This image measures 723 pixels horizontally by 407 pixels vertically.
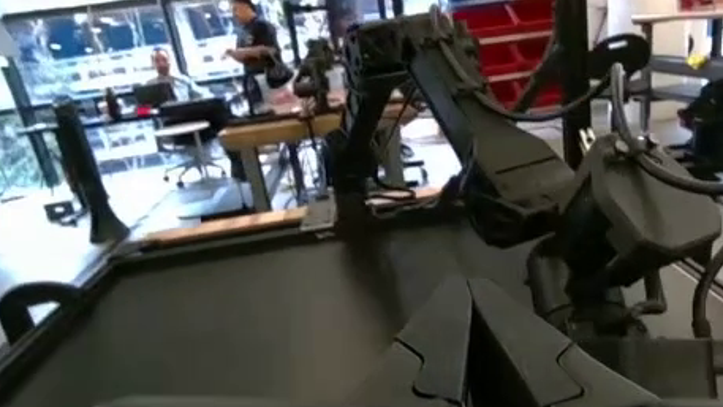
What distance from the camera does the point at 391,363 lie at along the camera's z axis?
68 mm

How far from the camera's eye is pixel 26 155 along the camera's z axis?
4.148 meters

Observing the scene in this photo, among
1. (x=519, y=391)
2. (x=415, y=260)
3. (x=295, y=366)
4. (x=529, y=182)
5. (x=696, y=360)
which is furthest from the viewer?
(x=415, y=260)

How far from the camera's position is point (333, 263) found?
2.297 feet

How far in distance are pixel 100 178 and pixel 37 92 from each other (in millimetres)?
921

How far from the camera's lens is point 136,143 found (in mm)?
3850

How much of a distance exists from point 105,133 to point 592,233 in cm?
406.2

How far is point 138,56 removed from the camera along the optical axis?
13.046ft

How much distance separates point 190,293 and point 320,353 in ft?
0.882

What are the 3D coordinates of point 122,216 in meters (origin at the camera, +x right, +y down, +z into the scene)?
(-1.640, 0.091, 3.756)

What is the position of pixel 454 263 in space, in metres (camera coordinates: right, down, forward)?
(0.116, 0.075, 0.627)

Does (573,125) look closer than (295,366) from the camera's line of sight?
No

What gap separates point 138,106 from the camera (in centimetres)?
375.9

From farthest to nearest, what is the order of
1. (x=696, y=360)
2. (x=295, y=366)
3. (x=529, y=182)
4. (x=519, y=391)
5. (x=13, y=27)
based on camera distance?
(x=13, y=27) → (x=295, y=366) → (x=529, y=182) → (x=696, y=360) → (x=519, y=391)

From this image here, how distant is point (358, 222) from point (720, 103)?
1.919 feet

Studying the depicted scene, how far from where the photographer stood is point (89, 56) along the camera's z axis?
156.13 inches

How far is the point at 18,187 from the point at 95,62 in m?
1.134

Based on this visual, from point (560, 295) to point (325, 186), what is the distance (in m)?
0.606

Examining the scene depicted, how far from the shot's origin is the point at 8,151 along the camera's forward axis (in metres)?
4.113

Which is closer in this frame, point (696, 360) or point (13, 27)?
point (696, 360)

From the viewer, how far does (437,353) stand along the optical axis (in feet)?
0.228

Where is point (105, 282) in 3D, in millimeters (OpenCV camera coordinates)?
(-365, 114, 778)

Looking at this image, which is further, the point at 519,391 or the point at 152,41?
the point at 152,41
